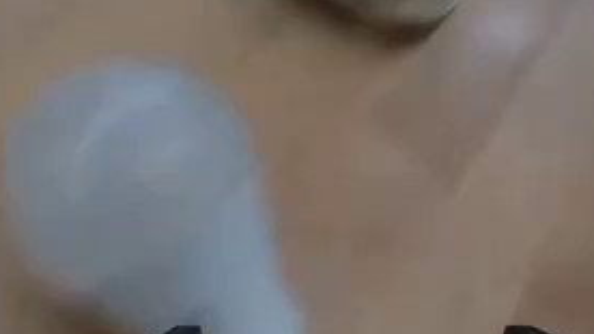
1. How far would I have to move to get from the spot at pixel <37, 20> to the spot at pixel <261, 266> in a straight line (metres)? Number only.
0.116
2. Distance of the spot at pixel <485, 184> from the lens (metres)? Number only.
0.292
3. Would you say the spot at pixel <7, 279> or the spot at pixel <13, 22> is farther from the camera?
spot at pixel <13, 22>
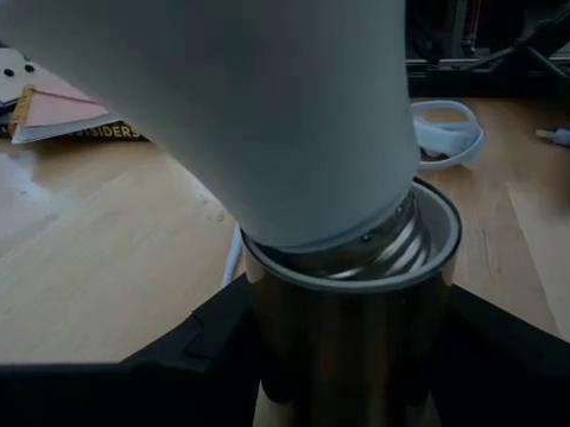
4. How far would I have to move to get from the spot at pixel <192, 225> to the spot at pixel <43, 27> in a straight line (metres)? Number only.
0.173
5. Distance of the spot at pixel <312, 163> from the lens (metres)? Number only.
0.054
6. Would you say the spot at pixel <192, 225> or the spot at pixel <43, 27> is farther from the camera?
spot at pixel <192, 225>
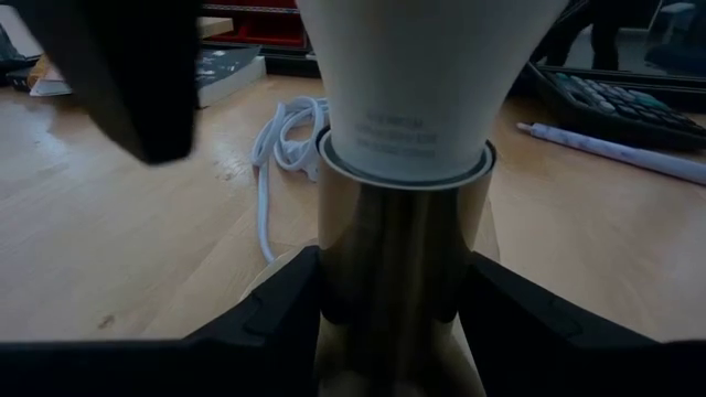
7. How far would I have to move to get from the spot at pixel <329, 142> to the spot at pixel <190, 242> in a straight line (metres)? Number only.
0.113
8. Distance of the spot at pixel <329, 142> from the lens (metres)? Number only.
0.083
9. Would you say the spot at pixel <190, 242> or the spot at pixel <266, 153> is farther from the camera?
spot at pixel <266, 153>
